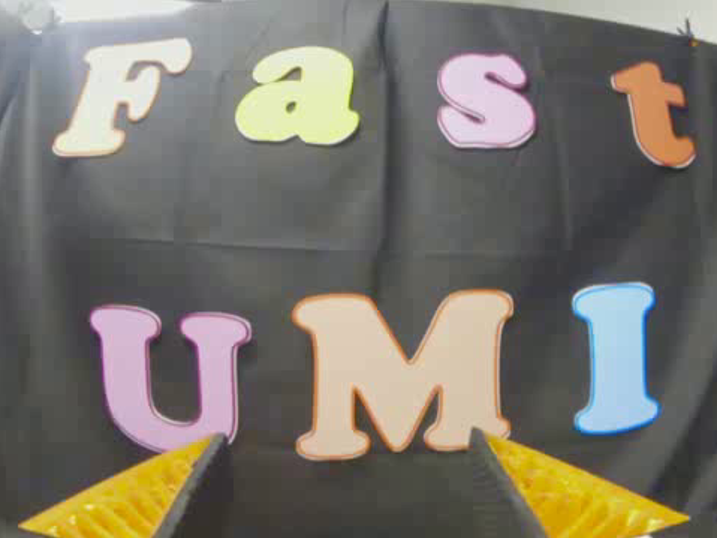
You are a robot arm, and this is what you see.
How far is the surface at (316,475) from where the picture was taken? Say it as you would aloud. Answer: seventy-three centimetres
The surface at (129,17) vs the surface at (633,219): how much deeper into the scene is the first? Say it as you would aloud. Answer: twenty-three centimetres
the camera and the surface at (190,17) more than 130 centimetres apart? (Y/N) Answer: N
Is the surface at (184,294) less than 37 centimetres out from the lens? (Y/N) Answer: N
If I'm looking through this camera, how far away is the surface at (56,306)? Say it as you would aloud. Answer: eighty-three centimetres
